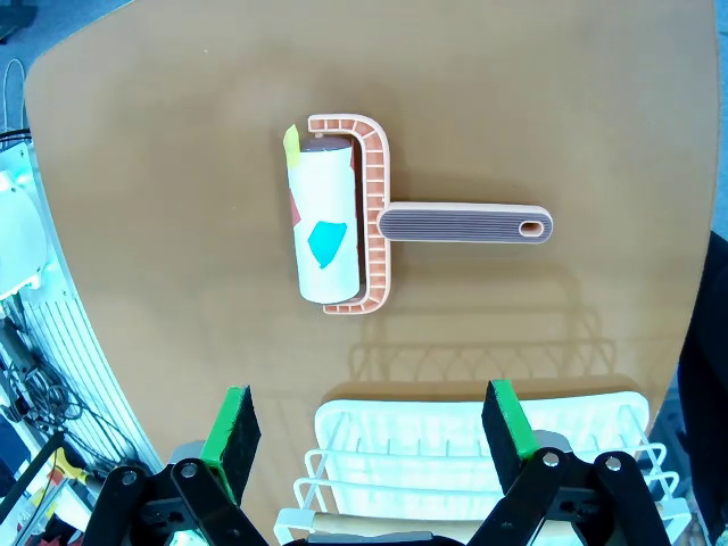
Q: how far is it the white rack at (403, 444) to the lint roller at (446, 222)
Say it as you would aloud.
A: twenty-three centimetres
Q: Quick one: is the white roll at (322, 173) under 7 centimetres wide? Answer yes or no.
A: yes
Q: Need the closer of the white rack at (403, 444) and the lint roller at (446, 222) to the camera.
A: the lint roller
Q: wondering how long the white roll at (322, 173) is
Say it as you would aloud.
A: eleven centimetres
